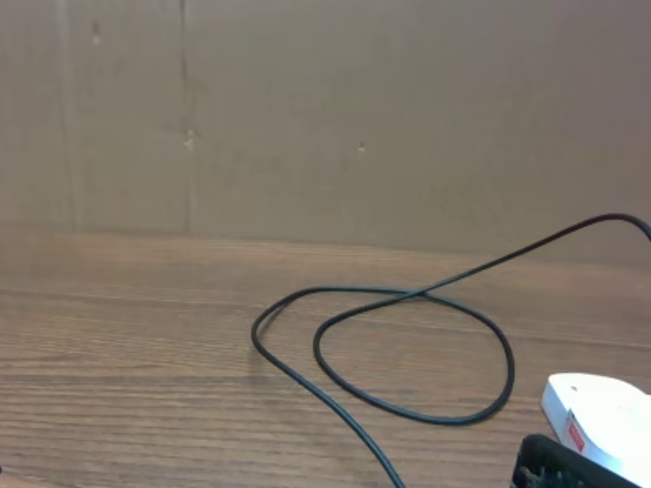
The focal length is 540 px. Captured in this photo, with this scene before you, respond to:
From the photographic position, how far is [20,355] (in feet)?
1.31

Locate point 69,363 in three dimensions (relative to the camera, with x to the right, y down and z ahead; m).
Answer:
(-0.200, 0.094, 0.396)

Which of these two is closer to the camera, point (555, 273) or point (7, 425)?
point (7, 425)

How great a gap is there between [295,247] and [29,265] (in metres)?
0.29

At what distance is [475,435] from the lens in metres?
0.37

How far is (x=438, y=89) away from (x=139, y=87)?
318 mm

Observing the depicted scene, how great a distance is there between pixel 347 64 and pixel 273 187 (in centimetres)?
15.3

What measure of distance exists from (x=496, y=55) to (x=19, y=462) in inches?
21.32

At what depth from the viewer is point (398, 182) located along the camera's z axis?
61.1cm

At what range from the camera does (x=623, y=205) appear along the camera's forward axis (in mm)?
617

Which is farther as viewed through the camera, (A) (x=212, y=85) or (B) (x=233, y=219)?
(B) (x=233, y=219)

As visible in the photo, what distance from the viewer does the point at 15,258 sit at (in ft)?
1.81

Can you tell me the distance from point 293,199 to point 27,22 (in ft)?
1.14

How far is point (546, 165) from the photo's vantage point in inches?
23.71

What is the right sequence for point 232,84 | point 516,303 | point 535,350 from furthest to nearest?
point 232,84, point 516,303, point 535,350

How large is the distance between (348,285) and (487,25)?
0.934 feet

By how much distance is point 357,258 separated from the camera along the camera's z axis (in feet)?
1.98

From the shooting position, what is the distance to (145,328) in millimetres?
449

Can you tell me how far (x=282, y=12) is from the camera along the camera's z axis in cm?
55.0

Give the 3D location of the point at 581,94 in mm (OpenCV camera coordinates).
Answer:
(250, -148, 575)

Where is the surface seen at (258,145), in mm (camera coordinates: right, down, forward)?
(-75, -109, 599)

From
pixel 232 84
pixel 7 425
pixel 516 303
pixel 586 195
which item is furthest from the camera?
pixel 586 195
